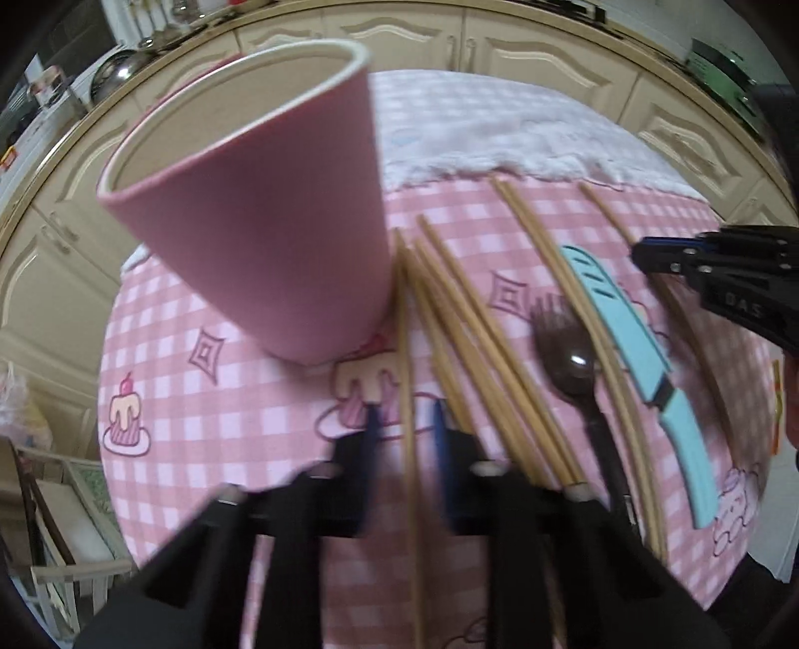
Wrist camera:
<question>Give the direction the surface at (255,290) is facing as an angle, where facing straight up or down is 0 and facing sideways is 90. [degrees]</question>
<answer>approx. 89°</answer>
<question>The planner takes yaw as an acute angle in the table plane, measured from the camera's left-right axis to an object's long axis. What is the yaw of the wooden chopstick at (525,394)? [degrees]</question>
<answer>approx. 64°</answer>
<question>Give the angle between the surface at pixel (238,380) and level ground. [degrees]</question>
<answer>approx. 0°</answer>
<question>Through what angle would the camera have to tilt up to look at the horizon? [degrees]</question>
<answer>approx. 68°</answer>
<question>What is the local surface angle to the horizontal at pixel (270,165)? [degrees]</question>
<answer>approx. 89°</answer>
